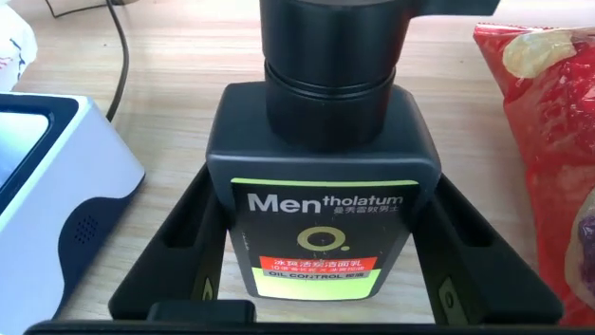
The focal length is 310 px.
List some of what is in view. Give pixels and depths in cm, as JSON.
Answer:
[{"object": "bottle", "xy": [323, 186], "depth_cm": 8.8}]

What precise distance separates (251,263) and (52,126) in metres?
0.118

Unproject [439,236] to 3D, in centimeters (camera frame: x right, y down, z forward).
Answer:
(4.1, 2.0, 8.8)

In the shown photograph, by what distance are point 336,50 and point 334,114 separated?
0.053 ft

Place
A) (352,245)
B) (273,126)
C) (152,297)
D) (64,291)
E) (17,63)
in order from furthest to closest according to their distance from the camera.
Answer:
(17,63) > (64,291) > (352,245) > (273,126) > (152,297)

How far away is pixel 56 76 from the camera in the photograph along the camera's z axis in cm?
31.3

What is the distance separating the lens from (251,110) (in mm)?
96

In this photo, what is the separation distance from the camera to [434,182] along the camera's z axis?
3.47 inches

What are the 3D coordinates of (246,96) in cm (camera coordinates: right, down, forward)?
(-1.7, -2.3, 10.1)

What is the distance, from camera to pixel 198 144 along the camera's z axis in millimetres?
239

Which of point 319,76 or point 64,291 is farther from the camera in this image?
point 64,291

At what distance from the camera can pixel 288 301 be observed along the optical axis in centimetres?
16.0

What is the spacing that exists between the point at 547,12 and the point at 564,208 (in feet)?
1.138

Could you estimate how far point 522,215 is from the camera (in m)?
0.180

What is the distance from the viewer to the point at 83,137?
0.497ft

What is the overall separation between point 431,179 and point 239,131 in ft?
0.185

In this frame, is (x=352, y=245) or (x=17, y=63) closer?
(x=352, y=245)

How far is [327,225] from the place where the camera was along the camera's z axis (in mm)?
101
